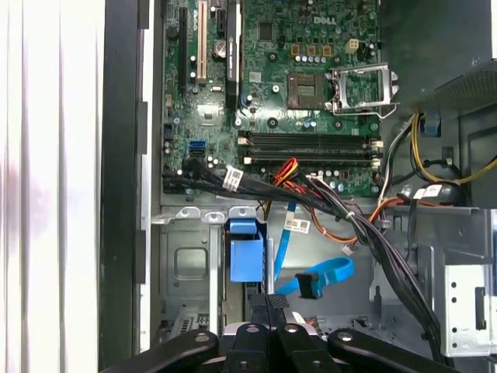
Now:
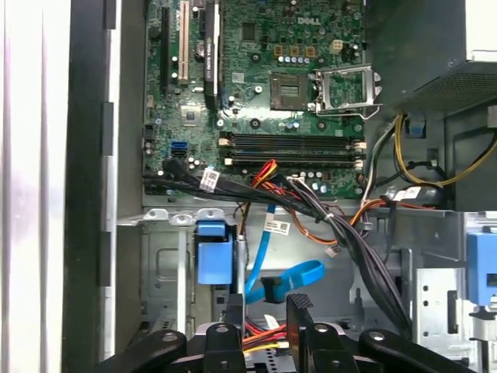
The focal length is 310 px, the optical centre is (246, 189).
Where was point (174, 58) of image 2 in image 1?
[192, 58]
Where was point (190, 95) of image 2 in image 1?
[208, 94]
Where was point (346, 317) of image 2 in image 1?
[363, 315]
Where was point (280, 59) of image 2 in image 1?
[297, 58]
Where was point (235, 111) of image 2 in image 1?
[253, 110]
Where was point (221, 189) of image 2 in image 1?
[244, 188]
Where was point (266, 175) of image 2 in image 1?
[288, 173]
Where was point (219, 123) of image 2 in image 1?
[237, 123]
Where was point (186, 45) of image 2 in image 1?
[205, 45]
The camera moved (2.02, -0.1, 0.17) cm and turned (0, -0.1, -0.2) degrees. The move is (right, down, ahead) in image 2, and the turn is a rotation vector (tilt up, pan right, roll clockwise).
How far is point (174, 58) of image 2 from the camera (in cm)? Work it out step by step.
In image 1: (192, 58)
Lens distortion: small
Without the rotation = (192, 58) rotated by (0, 0.1, 0.2) degrees = (193, 58)
Disparity in x = 193 - 174 = 19 px
Pixels from centre = 193 - 246 = -53 px
Depth = (focal length × move right - pixels from centre × move ahead) / disparity = (310 × 2.02 - (-53) × 0.17) / 19 = (626.2 - (-9.01)) / 19 = 635.21 / 19 = 33.4 cm
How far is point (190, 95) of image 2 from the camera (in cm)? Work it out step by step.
In image 1: (208, 94)
Lens distortion: small
Without the rotation = (208, 94) rotated by (0, 0.1, 0.2) degrees = (209, 94)
Disparity in x = 209 - 190 = 19 px
Pixels from centre = 209 - 246 = -37 px
Depth = (focal length × move right - pixels from centre × move ahead) / disparity = (310 × 2.02 - (-37) × 0.17) / 19 = (626.2 - (-6.29)) / 19 = 632.49 / 19 = 33.3 cm
